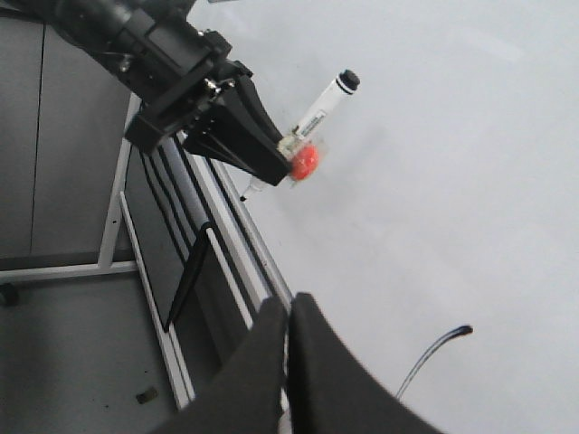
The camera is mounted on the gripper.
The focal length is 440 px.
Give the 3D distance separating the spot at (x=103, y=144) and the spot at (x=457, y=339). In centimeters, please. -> 92.4 cm
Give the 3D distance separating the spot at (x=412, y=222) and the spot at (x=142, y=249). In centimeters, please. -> 70.9 cm
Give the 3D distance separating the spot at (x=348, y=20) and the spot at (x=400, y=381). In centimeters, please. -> 30.6 cm
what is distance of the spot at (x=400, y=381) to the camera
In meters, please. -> 0.354 m
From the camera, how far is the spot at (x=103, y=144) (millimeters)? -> 1016 mm
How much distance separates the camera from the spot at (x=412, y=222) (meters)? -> 0.336 m
